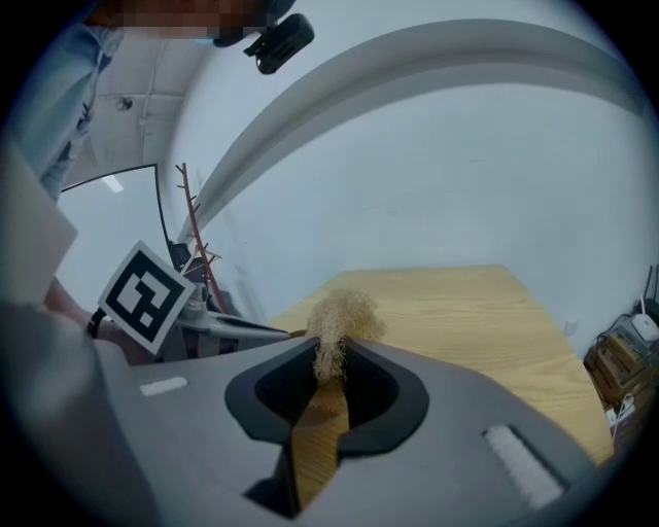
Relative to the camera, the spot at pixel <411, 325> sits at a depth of 245 mm.
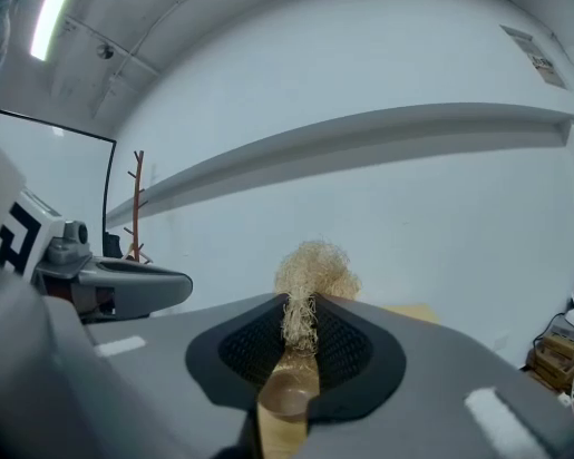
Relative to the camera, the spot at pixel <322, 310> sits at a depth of 90 mm.
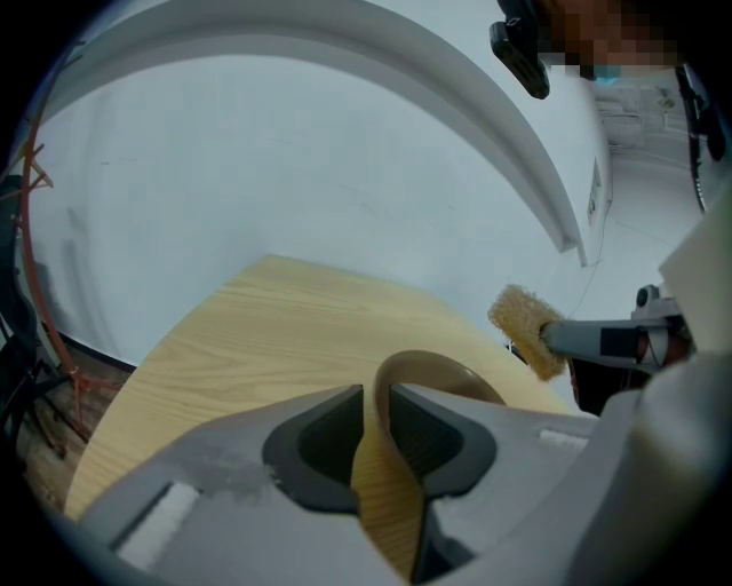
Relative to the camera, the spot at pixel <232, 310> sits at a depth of 192 mm.
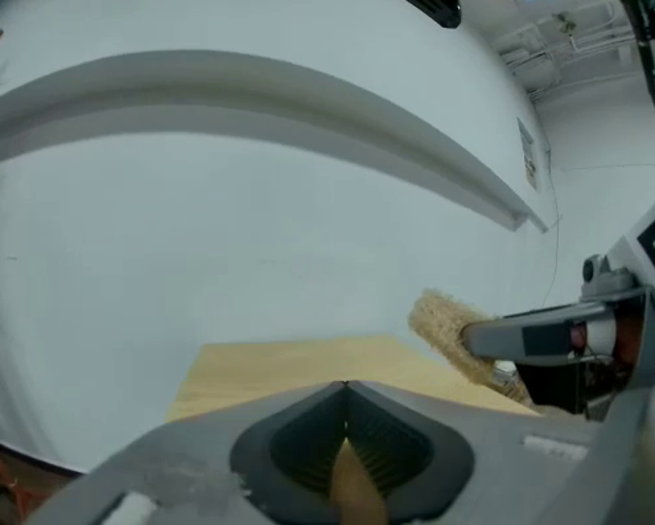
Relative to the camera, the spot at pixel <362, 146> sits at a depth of 592 mm.
